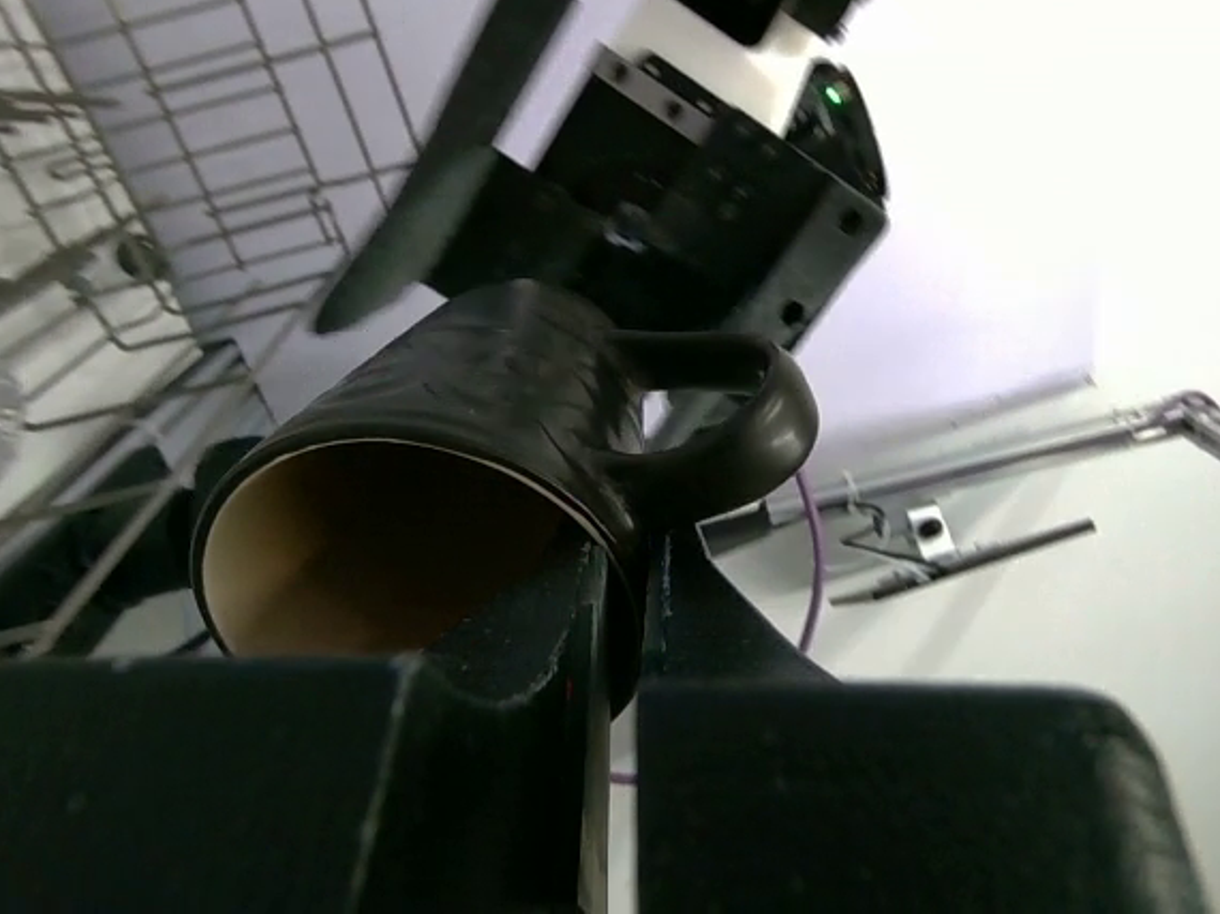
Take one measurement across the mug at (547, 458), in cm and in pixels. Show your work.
Real span ~ 8.9 cm
Endpoints: (214, 489), (817, 433)
Apparent span = sqrt((817 - 214)**2 + (489 - 433)**2) = 606 px
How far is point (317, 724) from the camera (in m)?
0.032
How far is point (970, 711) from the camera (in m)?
0.033
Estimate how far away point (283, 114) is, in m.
0.661
